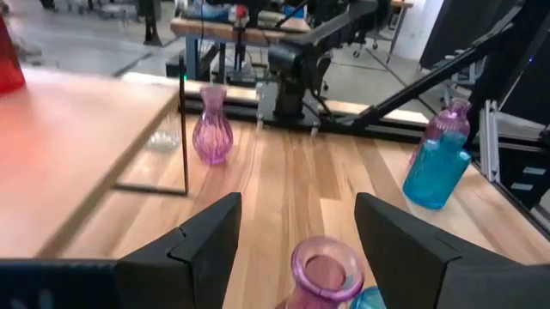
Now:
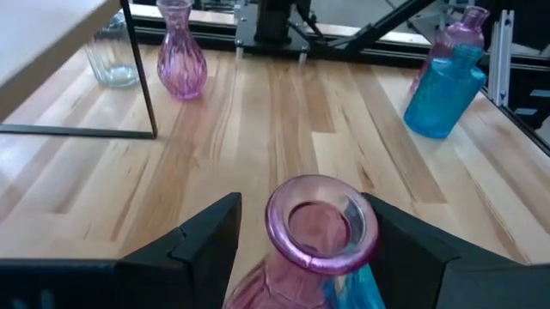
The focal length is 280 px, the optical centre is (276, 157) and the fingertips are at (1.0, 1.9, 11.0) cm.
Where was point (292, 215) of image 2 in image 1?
[307, 264]
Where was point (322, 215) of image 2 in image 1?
[327, 265]
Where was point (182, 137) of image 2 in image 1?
[208, 197]
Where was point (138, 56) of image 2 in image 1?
[184, 129]
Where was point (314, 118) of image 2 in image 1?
[323, 186]
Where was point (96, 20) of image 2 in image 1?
[162, 114]
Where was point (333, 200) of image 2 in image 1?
[336, 255]
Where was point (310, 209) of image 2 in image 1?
[319, 260]
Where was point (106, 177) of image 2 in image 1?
[143, 228]
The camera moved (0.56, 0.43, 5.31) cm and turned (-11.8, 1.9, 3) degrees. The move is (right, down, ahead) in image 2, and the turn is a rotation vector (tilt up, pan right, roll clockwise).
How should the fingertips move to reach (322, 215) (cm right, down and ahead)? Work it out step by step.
Match in image 1: (327, 265)
Lens distortion: small, but the shift is too small to rely on once the turn is undone
Estimated depth ≈ 9.0 cm
Right of the camera = (x − centre x) × depth ÷ focal length = (322 − 276) × 9.0 ÷ 280 = 1.5 cm
Down from the camera = (y − centre y) × depth ÷ focal length = (215 − 157) × 9.0 ÷ 280 = 1.9 cm
Offset = (right, down, depth) − fingertips = (1.5, 1.9, 9.0) − (1.0, 1.9, 11.0) = (0.5, 0.0, -2.0) cm
Between the fingers? yes
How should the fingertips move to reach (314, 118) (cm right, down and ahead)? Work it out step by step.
Match in image 1: (323, 186)
Lens distortion: small
With the camera's turn undone = (323, 186) rotated by (11.8, -1.9, -3) degrees = (313, 126)
Disparity in y = 126 − 118 = 8 px, too small to triangulate
Estimated depth ≈ 36.6 cm
Right of the camera = (x − centre x) × depth ÷ focal length = (314 − 276) × 36.6 ÷ 280 = 5.0 cm
Down from the camera = (y − centre y) × depth ÷ focal length = (118 − 157) × 36.6 ÷ 280 = -5.1 cm
Offset = (right, down, depth) − fingertips = (5.0, -5.1, 36.6) − (1.0, 1.9, 11.0) = (4.0, -7.0, 25.6) cm
Between the fingers? no
